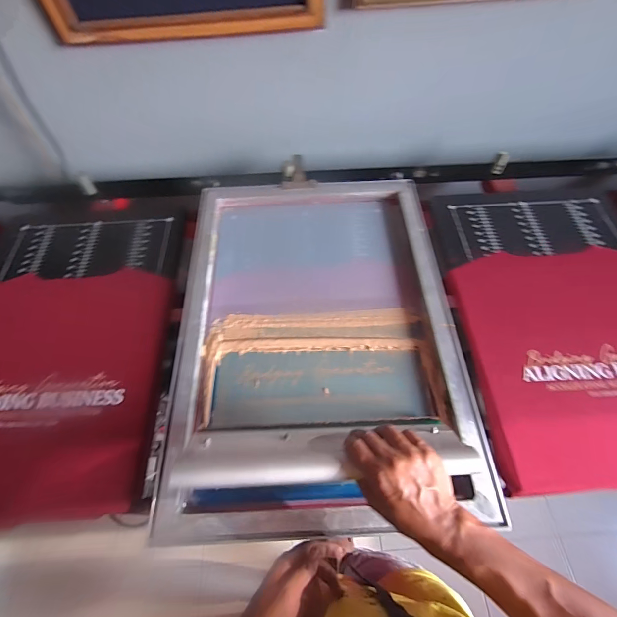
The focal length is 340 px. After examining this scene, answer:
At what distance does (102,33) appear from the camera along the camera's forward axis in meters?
0.60

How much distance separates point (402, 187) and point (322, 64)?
390mm

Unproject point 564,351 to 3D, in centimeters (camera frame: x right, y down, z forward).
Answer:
(43.3, 7.3, 58.0)

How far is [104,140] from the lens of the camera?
2.570 ft

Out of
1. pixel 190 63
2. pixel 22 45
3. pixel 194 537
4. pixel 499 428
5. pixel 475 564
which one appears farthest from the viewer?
pixel 190 63

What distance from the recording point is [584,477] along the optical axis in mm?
512

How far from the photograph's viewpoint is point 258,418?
53.2 centimetres

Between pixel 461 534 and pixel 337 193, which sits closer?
pixel 461 534

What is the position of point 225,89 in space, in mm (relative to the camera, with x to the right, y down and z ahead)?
(-206, -543, 849)

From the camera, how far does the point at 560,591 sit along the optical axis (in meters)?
0.30

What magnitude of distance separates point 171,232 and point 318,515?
60.5 cm

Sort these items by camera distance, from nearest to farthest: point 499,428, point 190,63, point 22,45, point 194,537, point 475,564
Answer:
point 475,564, point 194,537, point 499,428, point 22,45, point 190,63

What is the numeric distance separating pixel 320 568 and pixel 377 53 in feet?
3.39

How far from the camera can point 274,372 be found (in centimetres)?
57.4

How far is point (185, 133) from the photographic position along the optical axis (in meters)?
0.89

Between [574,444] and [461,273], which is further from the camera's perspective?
[461,273]

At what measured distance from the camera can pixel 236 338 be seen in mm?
601

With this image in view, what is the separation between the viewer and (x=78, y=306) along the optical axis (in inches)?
24.99

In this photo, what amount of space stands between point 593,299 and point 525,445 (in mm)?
304

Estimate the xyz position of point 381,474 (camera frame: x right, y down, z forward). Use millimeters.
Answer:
(76, 173, 356)

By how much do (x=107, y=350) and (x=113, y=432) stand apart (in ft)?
0.47

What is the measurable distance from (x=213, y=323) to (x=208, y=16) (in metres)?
0.54

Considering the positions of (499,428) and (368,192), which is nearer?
(499,428)
